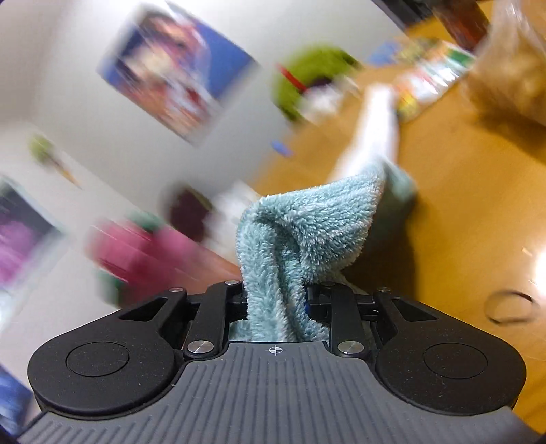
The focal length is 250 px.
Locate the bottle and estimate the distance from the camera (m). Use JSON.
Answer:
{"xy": [143, 249], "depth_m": 0.159}

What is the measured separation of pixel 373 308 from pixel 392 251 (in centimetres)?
11.8

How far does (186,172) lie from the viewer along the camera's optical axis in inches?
81.46

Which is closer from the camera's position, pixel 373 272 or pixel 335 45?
pixel 373 272

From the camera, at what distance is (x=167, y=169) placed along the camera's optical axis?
2051 mm

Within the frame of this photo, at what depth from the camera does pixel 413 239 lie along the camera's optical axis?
17.7 cm

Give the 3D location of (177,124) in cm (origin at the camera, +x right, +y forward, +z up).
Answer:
(-83.3, 187.0, 80.7)

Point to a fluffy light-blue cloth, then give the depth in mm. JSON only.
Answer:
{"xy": [307, 232], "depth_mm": 92}

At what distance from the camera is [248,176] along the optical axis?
2.096 metres

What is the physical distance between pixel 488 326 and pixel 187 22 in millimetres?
2286

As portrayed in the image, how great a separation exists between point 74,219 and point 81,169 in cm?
66.3

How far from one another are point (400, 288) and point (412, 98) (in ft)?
0.832

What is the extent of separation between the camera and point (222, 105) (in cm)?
180.8

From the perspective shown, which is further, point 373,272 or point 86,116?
point 86,116

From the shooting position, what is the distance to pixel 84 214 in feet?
5.441

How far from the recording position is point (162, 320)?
6.7cm

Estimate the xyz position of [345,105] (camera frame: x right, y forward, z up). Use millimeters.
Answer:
(149, 522, 266)

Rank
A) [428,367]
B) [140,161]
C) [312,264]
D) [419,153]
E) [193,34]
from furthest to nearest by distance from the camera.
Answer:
1. [140,161]
2. [193,34]
3. [419,153]
4. [312,264]
5. [428,367]

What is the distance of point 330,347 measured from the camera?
2.46 inches
